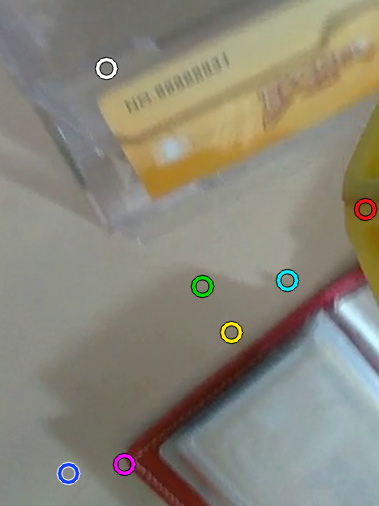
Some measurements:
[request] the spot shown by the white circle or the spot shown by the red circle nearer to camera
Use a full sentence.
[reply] From the camera's viewpoint, the closer of the spot shown by the white circle and the spot shown by the red circle is the spot shown by the red circle.
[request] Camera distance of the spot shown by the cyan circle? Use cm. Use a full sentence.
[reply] The spot shown by the cyan circle sits 18 centimeters from the camera.
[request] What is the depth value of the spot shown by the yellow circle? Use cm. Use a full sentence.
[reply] The picture puts the spot shown by the yellow circle at a depth of 19 centimeters.
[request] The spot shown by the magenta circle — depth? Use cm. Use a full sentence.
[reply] The distance between the lens and the spot shown by the magenta circle is 20 centimeters.
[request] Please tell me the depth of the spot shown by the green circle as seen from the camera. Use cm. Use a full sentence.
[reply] The camera is separated from the spot shown by the green circle by 18 centimeters.
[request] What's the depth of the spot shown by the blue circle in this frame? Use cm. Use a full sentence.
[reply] The z-distance from the camera to the spot shown by the blue circle is 20 centimeters.
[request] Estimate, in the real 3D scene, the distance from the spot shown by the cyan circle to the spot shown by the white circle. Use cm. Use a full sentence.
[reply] Going straight from the spot shown by the cyan circle to the spot shown by the white circle covers 9 centimeters.
